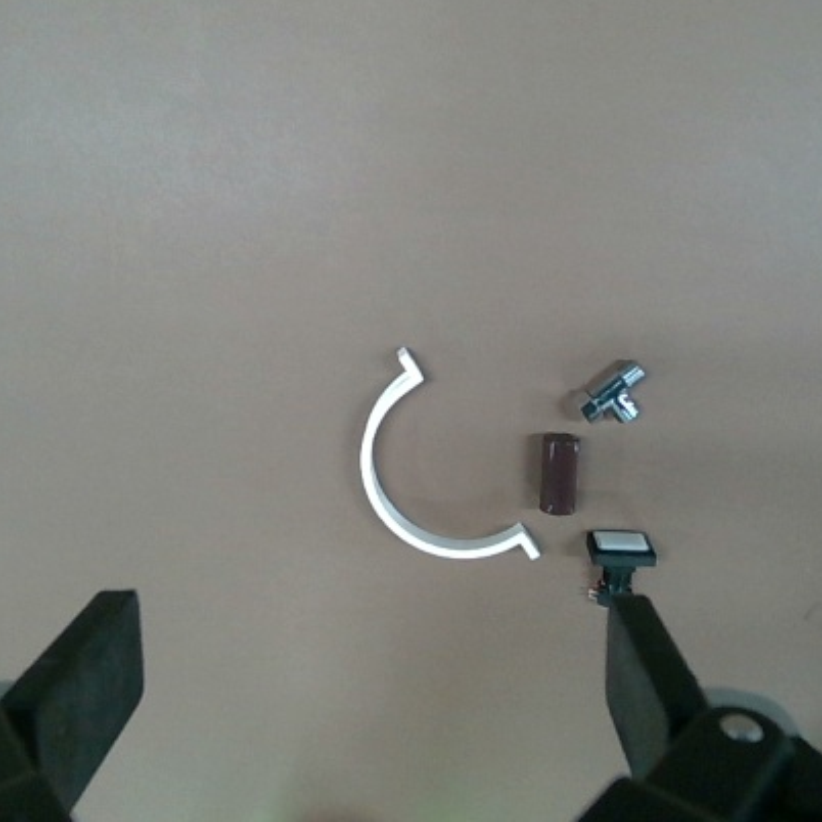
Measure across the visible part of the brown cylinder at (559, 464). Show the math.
Actual size ≈ 6.5 cm
Endpoints: (559, 434), (559, 516)
Size in the image = 516 - 434 = 82 px
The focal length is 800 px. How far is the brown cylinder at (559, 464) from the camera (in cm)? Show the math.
Distance from the camera = focal length * actual size / size in the image = 800 * 6.5 / 82 = 63.4 cm
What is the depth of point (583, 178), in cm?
62.0
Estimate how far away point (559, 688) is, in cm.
68.0
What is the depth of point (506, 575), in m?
0.666
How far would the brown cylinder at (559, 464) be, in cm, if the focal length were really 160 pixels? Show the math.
Distance from the camera = focal length * actual size / size in the image = 160 * 6.5 / 82 = 12.7 cm
